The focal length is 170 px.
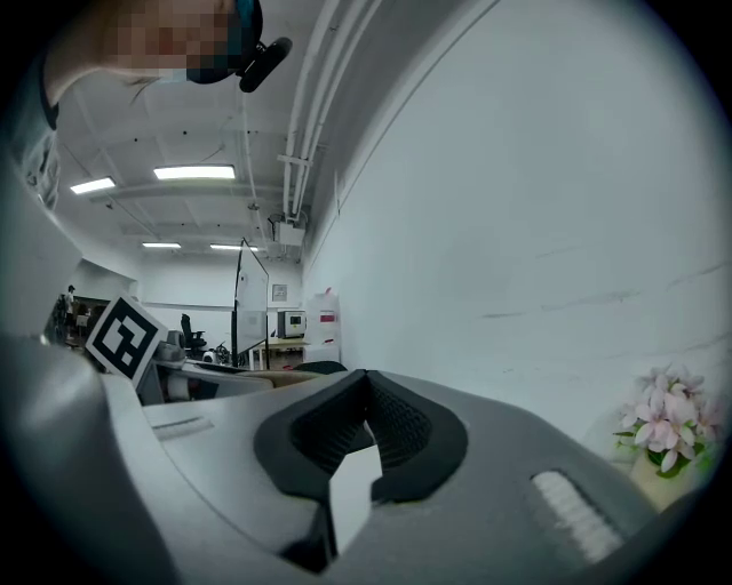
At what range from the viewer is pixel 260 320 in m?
1.737

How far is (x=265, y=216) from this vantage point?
10.303 feet

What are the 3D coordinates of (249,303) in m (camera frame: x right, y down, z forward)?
(-1.014, 0.125, 1.342)

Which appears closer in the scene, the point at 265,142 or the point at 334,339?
the point at 334,339

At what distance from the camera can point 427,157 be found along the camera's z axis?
1.808 ft

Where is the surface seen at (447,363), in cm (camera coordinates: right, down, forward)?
(24.4, 22.6, 47.1)

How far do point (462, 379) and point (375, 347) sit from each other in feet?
1.691

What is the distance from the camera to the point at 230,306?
410.9 centimetres

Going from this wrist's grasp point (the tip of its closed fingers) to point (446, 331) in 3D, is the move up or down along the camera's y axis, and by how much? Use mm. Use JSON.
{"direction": "down", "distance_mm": 76}

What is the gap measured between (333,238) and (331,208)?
0.443 m

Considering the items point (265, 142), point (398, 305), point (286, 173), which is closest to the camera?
point (398, 305)

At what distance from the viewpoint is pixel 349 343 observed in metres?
1.222

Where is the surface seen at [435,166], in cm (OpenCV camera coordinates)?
(24.4, -43.8, 51.9)

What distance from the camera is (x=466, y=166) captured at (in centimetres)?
40.8

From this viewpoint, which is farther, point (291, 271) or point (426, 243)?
point (291, 271)

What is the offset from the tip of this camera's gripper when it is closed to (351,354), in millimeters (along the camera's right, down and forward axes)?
(-98, 410, 1067)

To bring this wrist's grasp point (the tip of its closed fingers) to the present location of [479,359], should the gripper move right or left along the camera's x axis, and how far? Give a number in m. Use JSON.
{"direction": "right", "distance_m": 0.295}

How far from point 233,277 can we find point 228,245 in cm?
115.8

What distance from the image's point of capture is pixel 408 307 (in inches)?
25.78

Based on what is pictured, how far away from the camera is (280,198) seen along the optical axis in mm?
2796

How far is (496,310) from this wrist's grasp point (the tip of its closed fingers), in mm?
399

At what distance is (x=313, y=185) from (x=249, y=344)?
8.774ft

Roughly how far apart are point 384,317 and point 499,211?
614 millimetres

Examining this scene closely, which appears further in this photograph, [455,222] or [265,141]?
[265,141]

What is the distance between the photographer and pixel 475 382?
0.380m

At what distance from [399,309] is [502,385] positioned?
458mm

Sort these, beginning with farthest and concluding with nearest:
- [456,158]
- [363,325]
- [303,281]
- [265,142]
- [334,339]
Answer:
[303,281], [265,142], [334,339], [363,325], [456,158]
